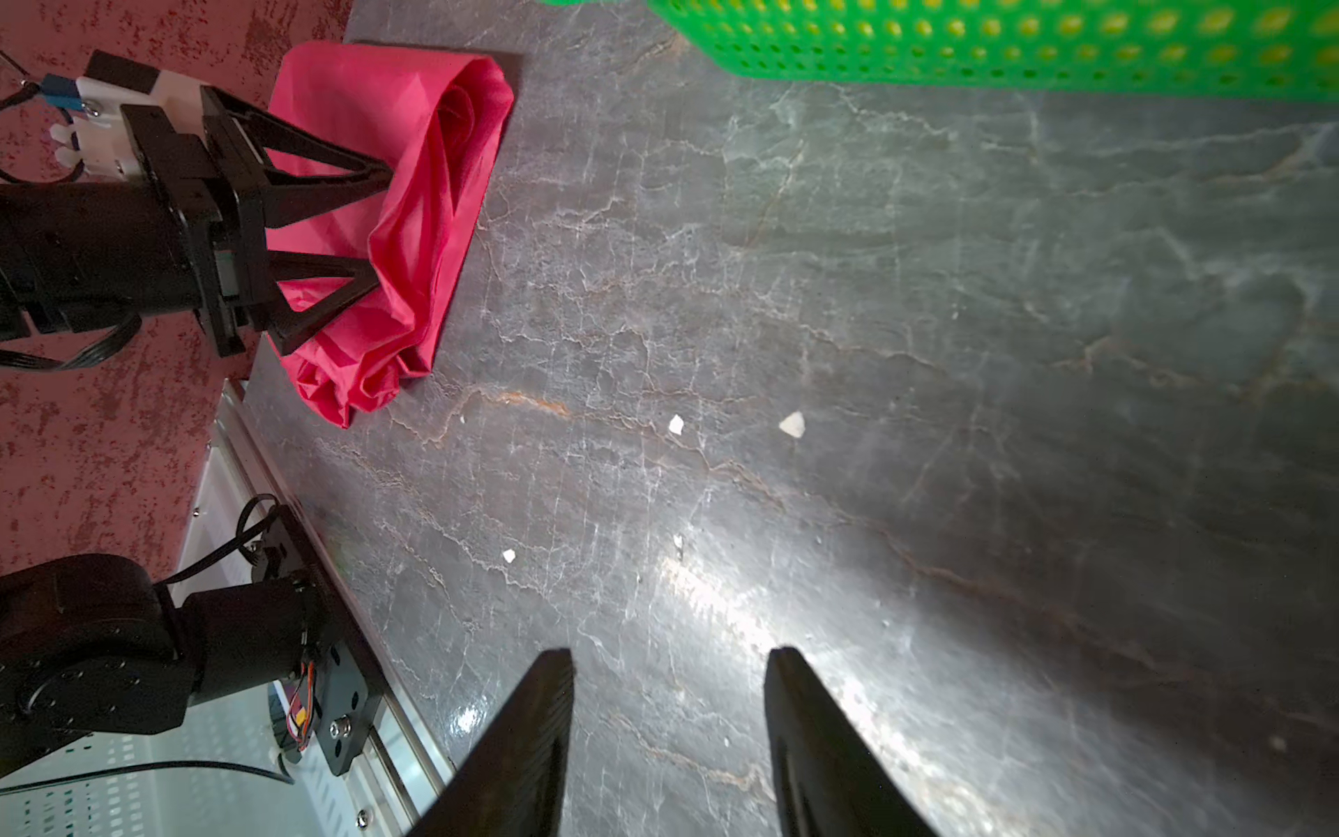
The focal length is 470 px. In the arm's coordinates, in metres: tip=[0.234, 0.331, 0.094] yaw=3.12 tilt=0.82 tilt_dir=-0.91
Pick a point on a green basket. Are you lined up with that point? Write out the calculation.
Green basket: at (1016, 43)
Going straight down, the gripper lands at: (797, 601)
Gap right in the image ~ 0.071 m
Gap up in the image ~ 0.143 m
Image right, in the arm's axes = (cos(yaw), sin(yaw)) = (cos(3.12), sin(3.12)) = (-1.000, 0.022)
Image up, in the arm's axes = (-sin(yaw), cos(yaw)) = (-0.022, -1.000)
Move = gap right * image right + gap up * image up = 0.071 * (-1.000, 0.022) + 0.143 * (-0.022, -1.000) = (-0.074, -0.141) m
Goal = tip + move = (0.234, 0.331) + (-0.074, -0.141) = (0.160, 0.190) m
Distance to move = sqrt((-0.074)**2 + (-0.141)**2) = 0.159 m
Lined up (within 0.02 m)? 0.159 >= 0.02, so no
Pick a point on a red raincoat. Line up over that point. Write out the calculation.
Red raincoat: at (427, 144)
Going straight down, the gripper lands at: (797, 601)
Gap right in the image ~ -0.188 m
Gap up in the image ~ 0.211 m
Image right, in the arm's axes = (cos(yaw), sin(yaw)) = (cos(3.12), sin(3.12)) = (-1.000, 0.022)
Image up, in the arm's axes = (-sin(yaw), cos(yaw)) = (-0.022, -1.000)
Move = gap right * image right + gap up * image up = -0.188 * (-1.000, 0.022) + 0.211 * (-0.022, -1.000) = (0.183, -0.215) m
Goal = tip + move = (0.234, 0.331) + (0.183, -0.215) = (0.417, 0.116) m
Distance to move = sqrt(0.183**2 + (-0.215)**2) = 0.282 m
Lined up already (within 0.02 m)? 0.282 >= 0.02, so no
